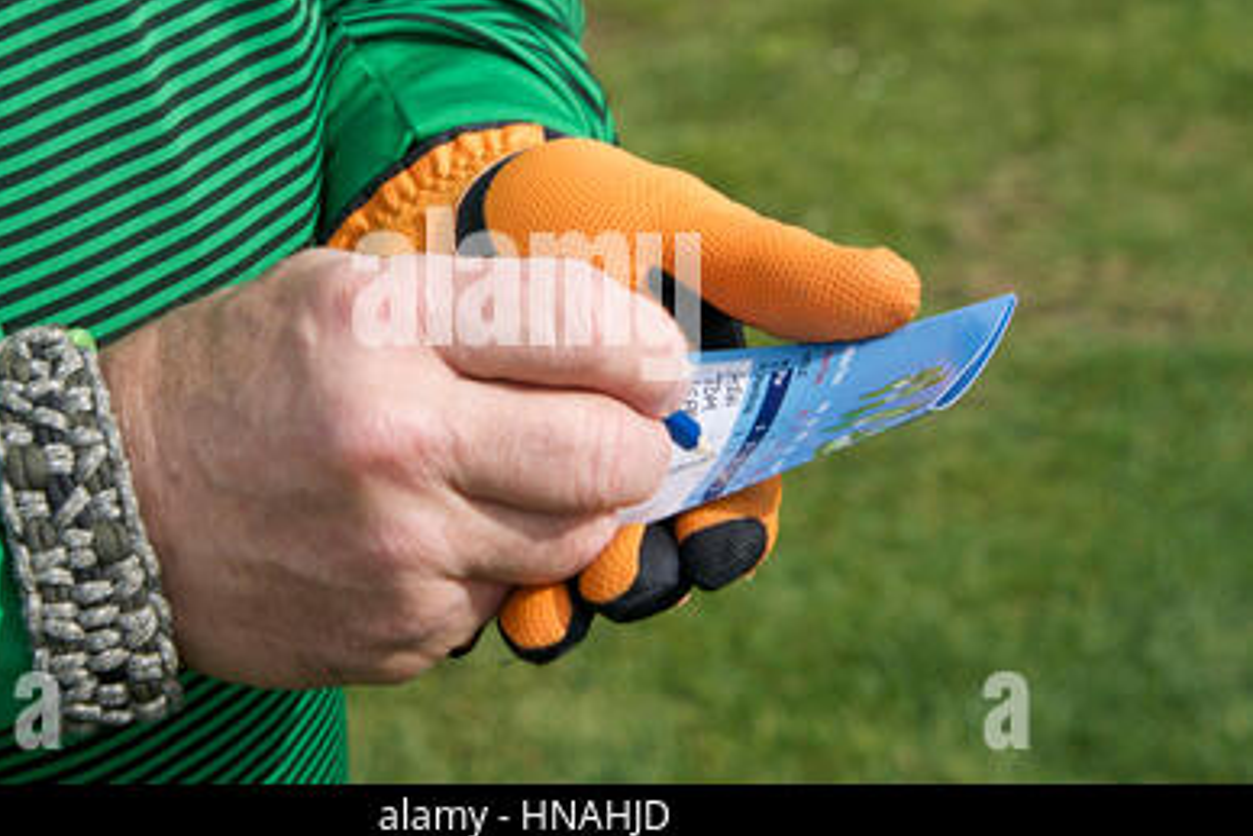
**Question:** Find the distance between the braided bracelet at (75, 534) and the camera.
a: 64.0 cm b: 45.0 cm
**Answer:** b

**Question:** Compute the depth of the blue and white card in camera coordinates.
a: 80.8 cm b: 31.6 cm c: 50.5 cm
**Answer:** c

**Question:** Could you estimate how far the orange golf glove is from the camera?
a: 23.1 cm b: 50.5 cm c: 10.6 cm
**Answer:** b

